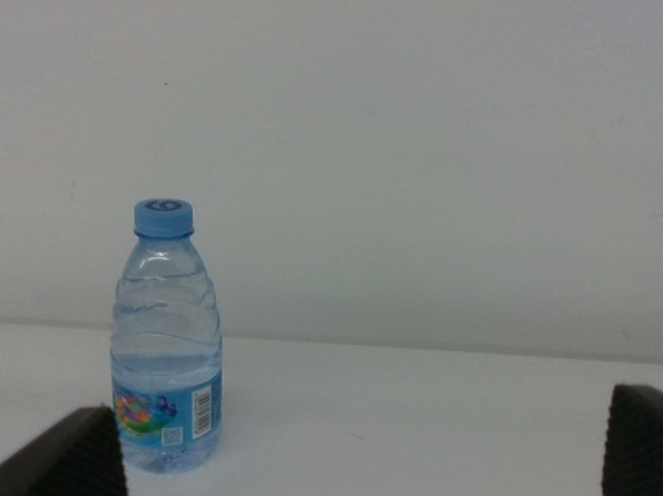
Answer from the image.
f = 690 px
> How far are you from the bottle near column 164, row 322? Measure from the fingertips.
about 12.5 inches
